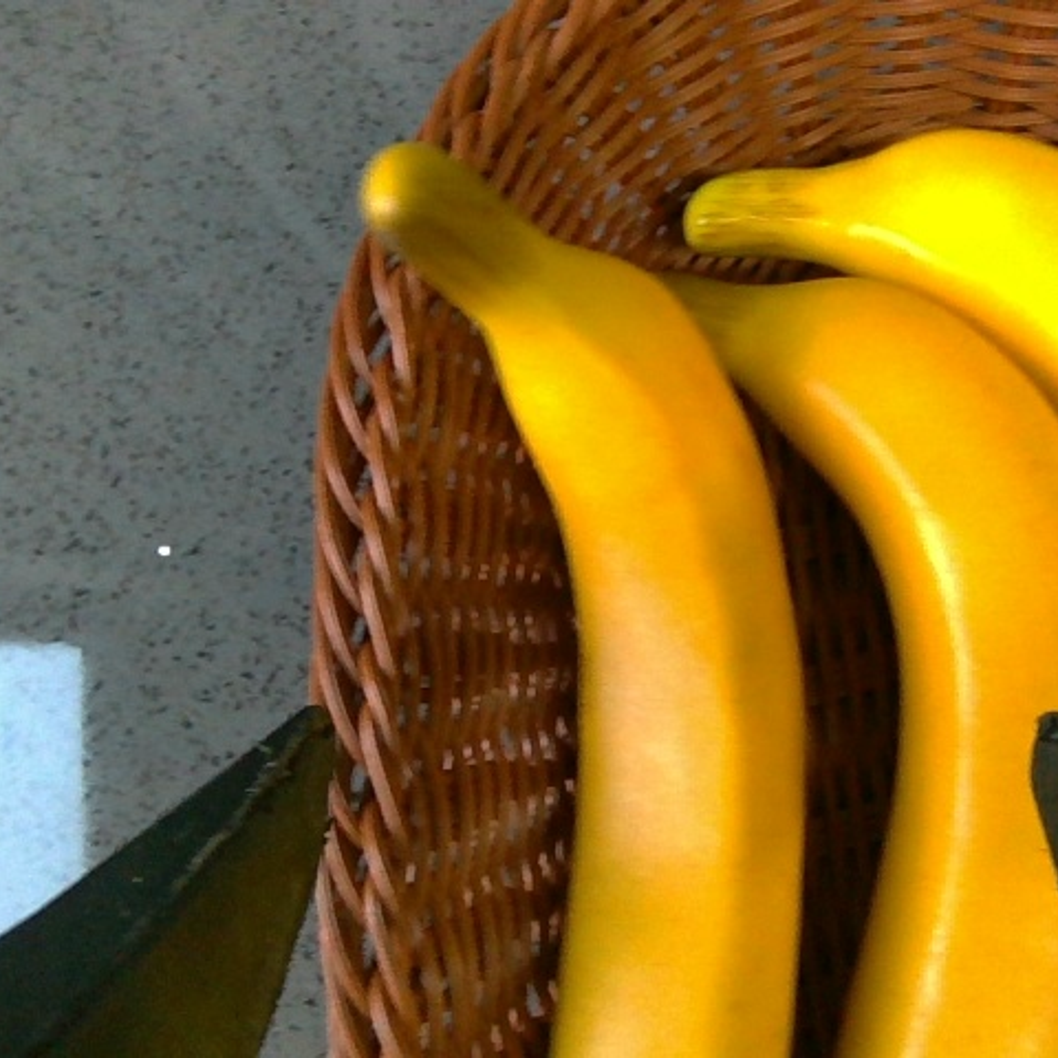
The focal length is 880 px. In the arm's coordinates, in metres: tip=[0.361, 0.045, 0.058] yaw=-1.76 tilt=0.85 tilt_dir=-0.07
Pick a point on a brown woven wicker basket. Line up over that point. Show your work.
Brown woven wicker basket: at (594, 109)
Where the gripper would land: (693, 763)
Offset right in the picture ≈ -0.017 m
Offset up in the picture ≈ 0.125 m
Picture right, in the arm's axes = (cos(yaw), sin(yaw)) = (cos(-1.76), sin(-1.76)) = (-0.188, -0.982)
Picture up, in the arm's axes = (-sin(yaw), cos(yaw)) = (0.982, -0.188)
Move = offset right * picture right + offset up * picture up = -0.017 * (-0.188, -0.982) + 0.125 * (0.982, -0.188) = (0.126, -0.007) m
Goal = tip + move = (0.361, 0.045) + (0.126, -0.007) = (0.487, 0.038) m
Length of the move = sqrt(0.126^2 + (-0.007)^2) = 0.126 m
Lined up already (within 0.02 m)? 0.126 >= 0.02, so no
